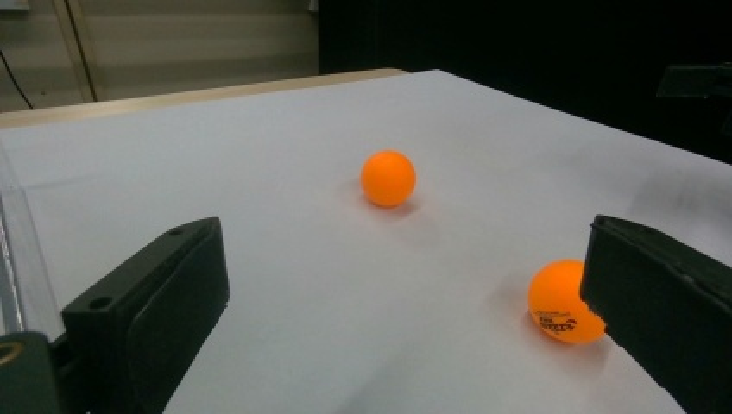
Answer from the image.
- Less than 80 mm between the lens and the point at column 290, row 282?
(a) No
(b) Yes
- (a)
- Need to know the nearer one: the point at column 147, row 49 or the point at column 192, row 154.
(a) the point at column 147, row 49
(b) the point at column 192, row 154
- (b)
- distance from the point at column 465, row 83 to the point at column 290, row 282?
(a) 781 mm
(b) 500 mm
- (b)
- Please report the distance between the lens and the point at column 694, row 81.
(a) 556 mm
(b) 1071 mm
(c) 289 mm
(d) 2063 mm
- (c)
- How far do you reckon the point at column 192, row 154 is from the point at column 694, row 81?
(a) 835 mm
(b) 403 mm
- (b)
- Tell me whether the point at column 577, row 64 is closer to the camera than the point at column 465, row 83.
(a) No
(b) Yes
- (a)
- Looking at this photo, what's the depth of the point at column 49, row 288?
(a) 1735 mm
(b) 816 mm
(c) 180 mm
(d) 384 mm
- (c)
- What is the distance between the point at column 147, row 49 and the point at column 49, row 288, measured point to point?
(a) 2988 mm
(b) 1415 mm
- (b)
